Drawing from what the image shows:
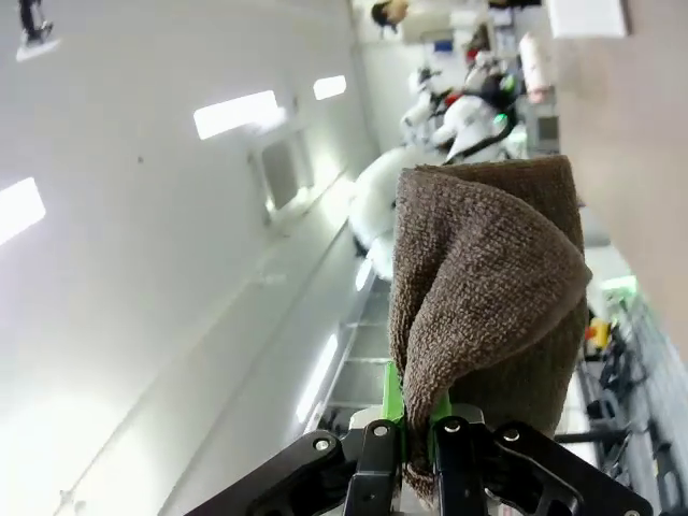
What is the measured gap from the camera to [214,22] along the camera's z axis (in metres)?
2.422

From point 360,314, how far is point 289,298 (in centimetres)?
153.1

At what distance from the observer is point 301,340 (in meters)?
3.454

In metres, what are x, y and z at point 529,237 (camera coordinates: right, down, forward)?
(0.056, -0.009, 0.105)

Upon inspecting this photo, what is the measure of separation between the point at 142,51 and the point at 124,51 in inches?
5.67

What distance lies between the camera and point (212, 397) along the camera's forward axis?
2338mm

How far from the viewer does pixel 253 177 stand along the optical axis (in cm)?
292.3

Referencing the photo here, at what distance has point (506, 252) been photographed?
0.107 metres

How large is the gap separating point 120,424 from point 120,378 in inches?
9.29

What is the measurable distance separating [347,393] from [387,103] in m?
4.177

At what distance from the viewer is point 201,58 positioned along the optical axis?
2.341m

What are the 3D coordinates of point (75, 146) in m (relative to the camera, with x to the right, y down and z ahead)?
(-1.255, -0.588, 1.522)

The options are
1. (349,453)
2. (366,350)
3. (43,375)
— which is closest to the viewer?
(349,453)

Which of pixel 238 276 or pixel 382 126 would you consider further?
pixel 382 126

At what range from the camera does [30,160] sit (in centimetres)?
129.3

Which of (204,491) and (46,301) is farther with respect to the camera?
(204,491)

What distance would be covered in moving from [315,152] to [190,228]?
205.2 centimetres

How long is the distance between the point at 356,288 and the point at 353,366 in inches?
47.01

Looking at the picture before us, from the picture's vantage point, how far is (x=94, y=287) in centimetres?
163.0

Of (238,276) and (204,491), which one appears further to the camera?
(238,276)

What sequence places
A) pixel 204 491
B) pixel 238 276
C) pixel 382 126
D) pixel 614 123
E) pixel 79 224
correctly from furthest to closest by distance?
pixel 382 126 > pixel 238 276 > pixel 204 491 > pixel 79 224 > pixel 614 123

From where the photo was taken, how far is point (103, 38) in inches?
62.09

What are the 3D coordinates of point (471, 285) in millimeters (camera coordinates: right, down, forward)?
(39, 5, 110)
